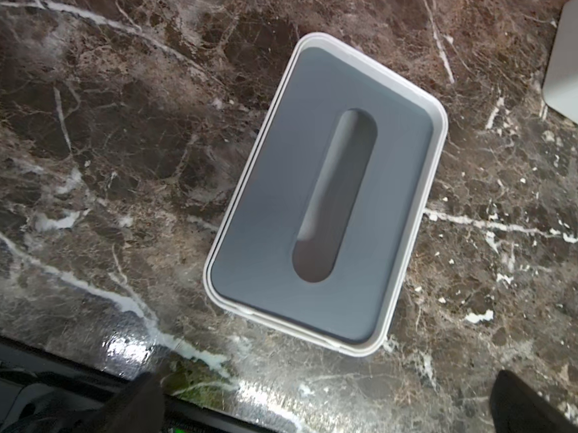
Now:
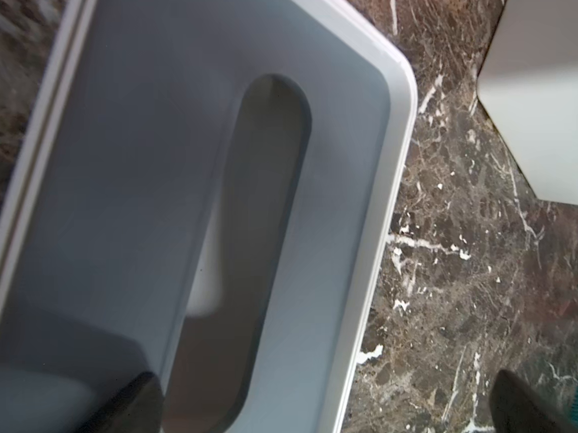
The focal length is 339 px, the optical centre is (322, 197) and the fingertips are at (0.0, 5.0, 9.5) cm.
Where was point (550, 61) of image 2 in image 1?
out of view
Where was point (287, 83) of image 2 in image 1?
[364, 113]
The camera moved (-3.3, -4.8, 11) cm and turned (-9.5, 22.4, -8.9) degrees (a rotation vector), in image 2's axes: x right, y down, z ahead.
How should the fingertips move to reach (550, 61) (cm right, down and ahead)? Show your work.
In image 1: out of view, so can't triangulate
Depth by eye ≈ 24.9 cm
Right of the camera ≈ 16.9 cm
Down from the camera ≈ -9.4 cm
From the fingertips = (right, down, depth) - fingertips = (16.9, -9.4, 24.9) - (0.0, 5.0, 9.5) = (16.9, -14.4, 15.4) cm
Between the fingers? no
